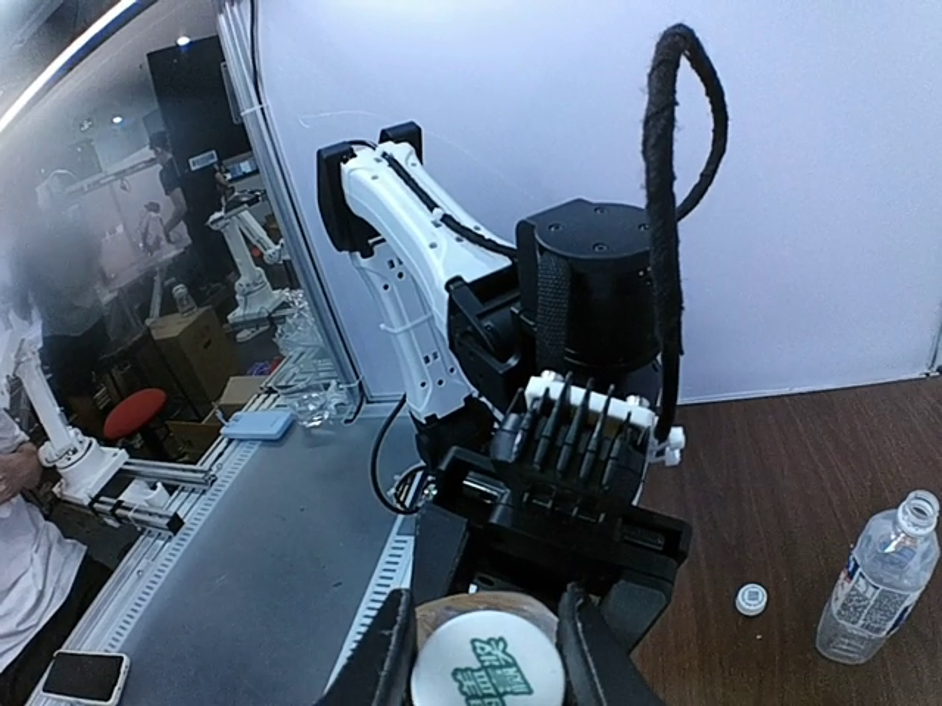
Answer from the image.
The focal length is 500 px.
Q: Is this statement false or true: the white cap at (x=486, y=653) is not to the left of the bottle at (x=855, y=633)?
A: False.
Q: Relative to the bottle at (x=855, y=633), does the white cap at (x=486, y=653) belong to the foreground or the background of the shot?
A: The foreground.
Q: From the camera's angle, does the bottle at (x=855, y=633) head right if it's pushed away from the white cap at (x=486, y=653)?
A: Yes.
